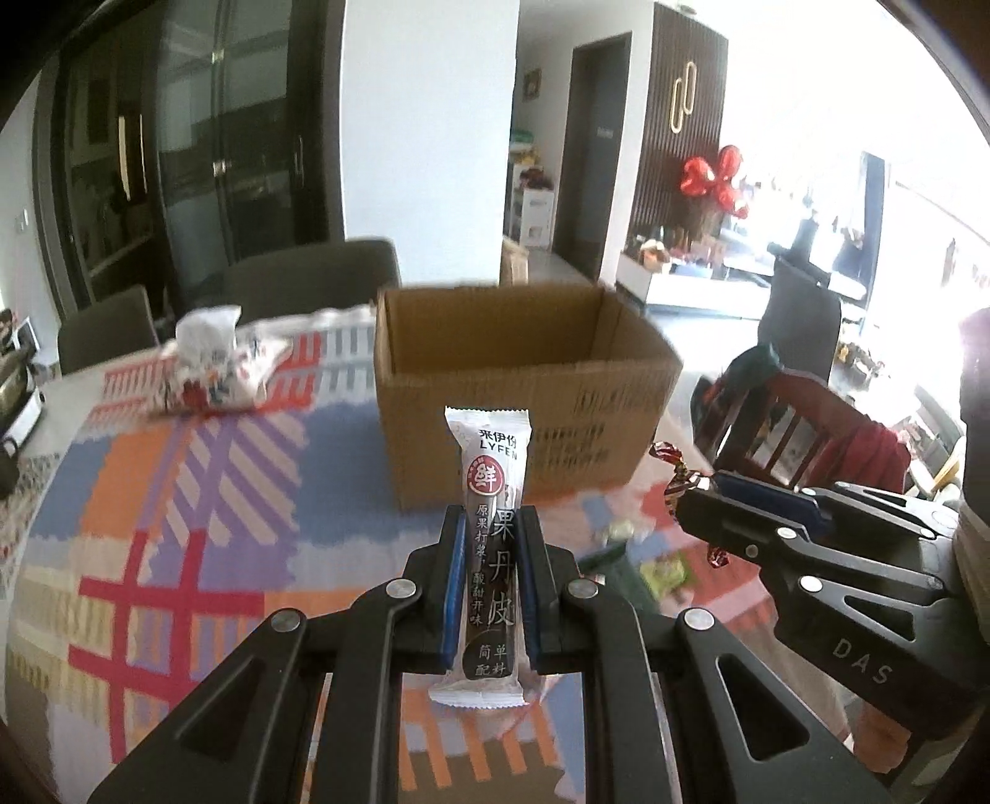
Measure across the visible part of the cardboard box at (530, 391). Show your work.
Real span ~ 20.2 cm
Edge pixels: (521, 285), (539, 496)
Apparent span = sqrt((539 - 521)**2 + (496 - 285)**2) = 212 px
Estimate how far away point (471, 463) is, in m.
0.121
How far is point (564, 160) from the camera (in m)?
2.797
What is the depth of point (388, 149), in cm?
102.2
